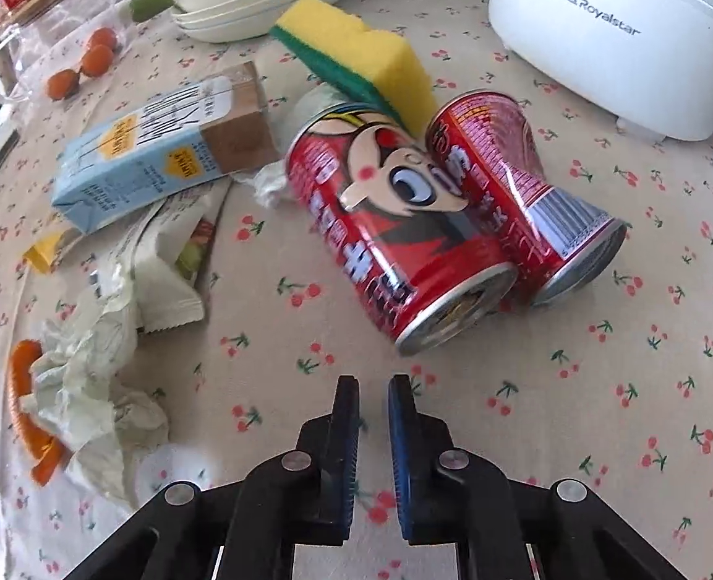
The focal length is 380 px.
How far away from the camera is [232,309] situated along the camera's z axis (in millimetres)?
154

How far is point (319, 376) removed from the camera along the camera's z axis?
140mm

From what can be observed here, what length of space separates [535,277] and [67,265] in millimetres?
253

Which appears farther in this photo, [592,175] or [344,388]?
[592,175]

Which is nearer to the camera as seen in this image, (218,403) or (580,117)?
(218,403)

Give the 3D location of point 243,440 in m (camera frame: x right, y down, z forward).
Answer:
(-0.043, 0.056, 0.130)

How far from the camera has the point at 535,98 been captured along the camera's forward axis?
20.5 centimetres

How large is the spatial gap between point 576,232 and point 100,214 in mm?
212

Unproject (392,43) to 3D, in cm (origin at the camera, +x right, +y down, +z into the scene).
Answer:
(1.4, -10.1, 13.2)

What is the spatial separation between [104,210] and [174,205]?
39 millimetres

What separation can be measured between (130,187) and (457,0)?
0.319 meters

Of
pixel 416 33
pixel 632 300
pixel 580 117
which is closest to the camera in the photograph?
pixel 632 300

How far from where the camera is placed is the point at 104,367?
118 mm

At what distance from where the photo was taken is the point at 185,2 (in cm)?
22.6

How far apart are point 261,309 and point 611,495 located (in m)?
0.162

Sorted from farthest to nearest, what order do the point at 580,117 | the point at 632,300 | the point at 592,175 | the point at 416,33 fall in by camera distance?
the point at 416,33
the point at 580,117
the point at 592,175
the point at 632,300

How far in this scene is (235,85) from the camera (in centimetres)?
15.3

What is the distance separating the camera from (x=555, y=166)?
17.9 cm

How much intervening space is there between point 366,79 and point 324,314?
0.097m

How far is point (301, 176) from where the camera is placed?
0.133 meters

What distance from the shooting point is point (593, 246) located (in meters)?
0.103

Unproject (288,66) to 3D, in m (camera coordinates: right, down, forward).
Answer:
(-0.049, -0.155, 0.229)

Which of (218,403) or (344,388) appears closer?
(344,388)
